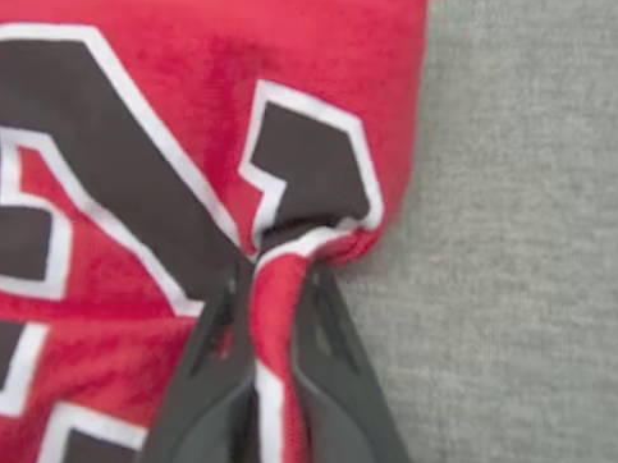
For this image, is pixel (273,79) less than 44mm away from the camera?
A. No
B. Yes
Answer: A.
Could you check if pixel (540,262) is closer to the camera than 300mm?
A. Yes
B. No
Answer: A.
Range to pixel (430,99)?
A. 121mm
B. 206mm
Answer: A.
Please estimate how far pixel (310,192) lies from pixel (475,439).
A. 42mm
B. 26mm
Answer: A.
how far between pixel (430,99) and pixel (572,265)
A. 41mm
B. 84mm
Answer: A.
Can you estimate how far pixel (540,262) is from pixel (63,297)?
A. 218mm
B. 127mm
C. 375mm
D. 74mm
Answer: D.
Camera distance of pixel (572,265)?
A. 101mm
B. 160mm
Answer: A.
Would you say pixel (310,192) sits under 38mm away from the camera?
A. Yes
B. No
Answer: B.
